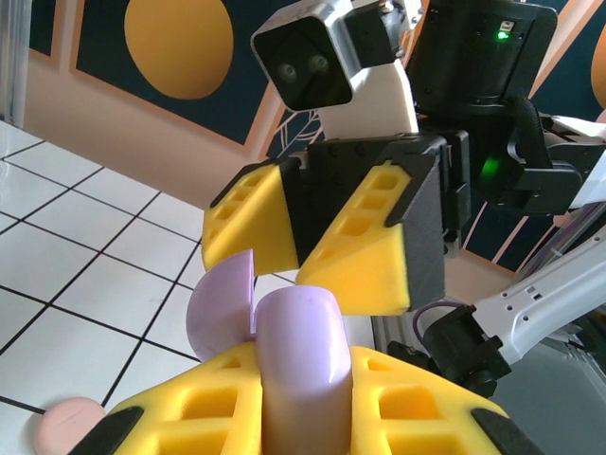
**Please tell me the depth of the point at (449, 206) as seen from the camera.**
16.4 centimetres

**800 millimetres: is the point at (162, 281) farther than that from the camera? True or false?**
False

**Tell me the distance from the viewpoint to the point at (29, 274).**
40.1 centimetres

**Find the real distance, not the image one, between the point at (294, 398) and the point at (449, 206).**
12.3 centimetres

